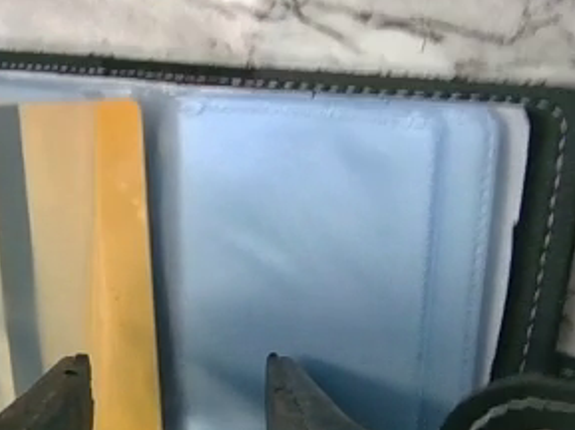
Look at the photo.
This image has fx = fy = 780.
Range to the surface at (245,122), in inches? 5.8 inches
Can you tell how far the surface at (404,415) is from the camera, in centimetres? 13.4 centimetres
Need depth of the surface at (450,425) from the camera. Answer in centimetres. 11.9 centimetres
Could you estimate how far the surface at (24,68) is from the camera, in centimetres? 18.6 centimetres
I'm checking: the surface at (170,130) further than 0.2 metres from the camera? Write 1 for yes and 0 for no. 0
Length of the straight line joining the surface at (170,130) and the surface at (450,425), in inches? 3.1 inches
